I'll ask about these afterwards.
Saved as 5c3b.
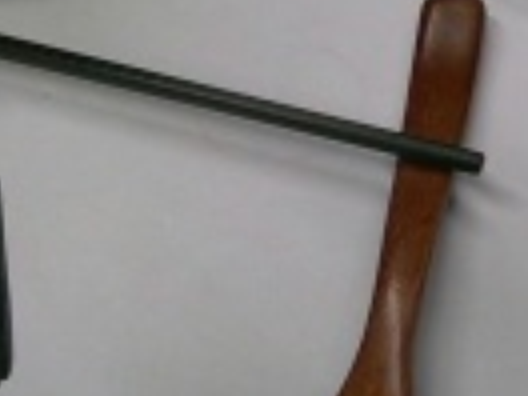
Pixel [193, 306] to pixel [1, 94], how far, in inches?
3.4

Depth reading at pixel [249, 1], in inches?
9.0

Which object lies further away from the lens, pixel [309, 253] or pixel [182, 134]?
pixel [182, 134]

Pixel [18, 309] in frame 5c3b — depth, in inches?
7.0

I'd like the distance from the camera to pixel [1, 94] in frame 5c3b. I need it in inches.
8.8

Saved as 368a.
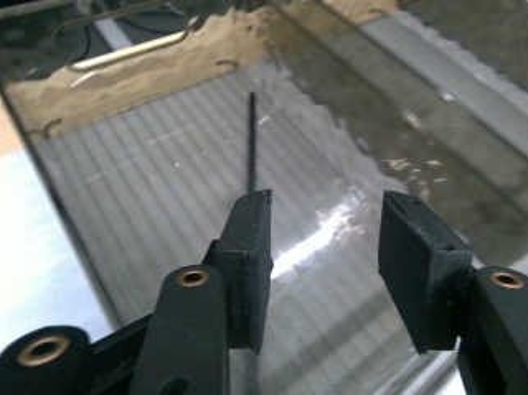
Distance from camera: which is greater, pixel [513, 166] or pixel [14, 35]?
pixel [14, 35]

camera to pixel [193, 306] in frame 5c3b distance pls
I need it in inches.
6.7

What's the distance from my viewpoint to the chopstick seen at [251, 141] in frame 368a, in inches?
10.1

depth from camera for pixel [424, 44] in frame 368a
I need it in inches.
13.0

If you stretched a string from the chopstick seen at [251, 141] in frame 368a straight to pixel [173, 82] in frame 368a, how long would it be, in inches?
3.3

